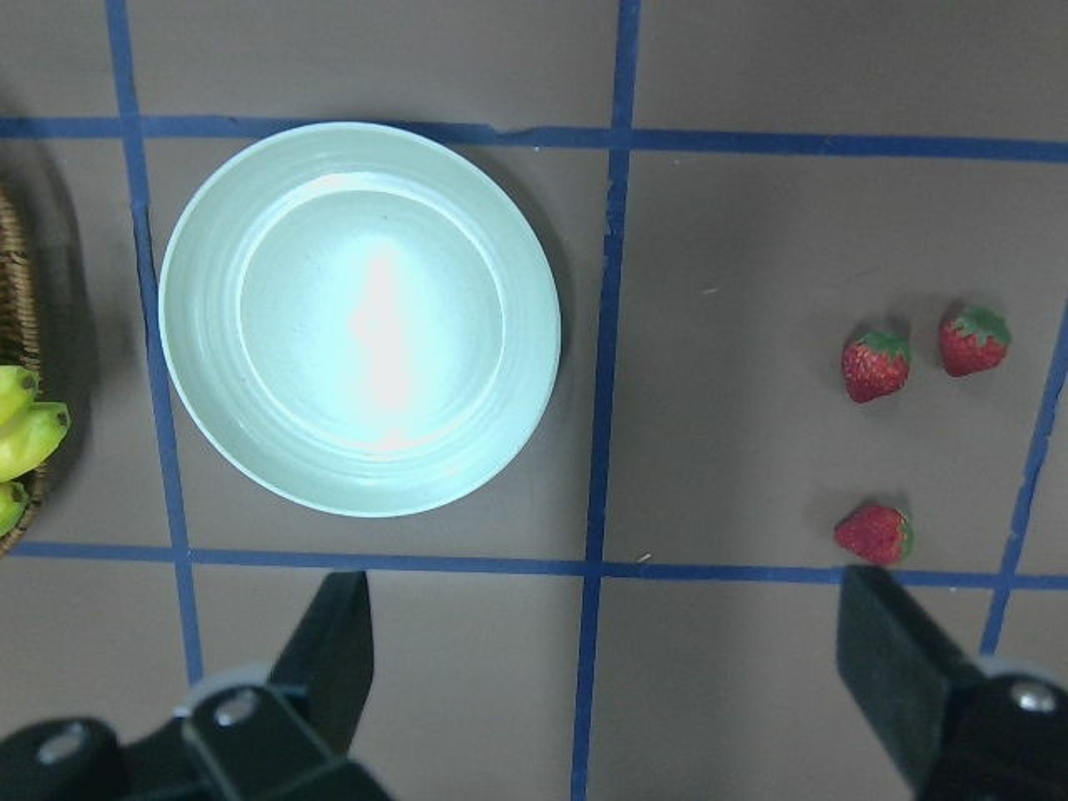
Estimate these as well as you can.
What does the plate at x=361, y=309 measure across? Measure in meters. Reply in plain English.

Edge to edge, the plate at x=361, y=309 spans 0.195 m.

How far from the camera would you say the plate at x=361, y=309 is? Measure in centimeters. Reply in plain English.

Relative to the camera, the plate at x=361, y=309 sits at a depth of 40.0 cm.

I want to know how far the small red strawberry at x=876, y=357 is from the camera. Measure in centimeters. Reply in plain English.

Along the camera's viewing axis, the small red strawberry at x=876, y=357 is 38.5 cm out.

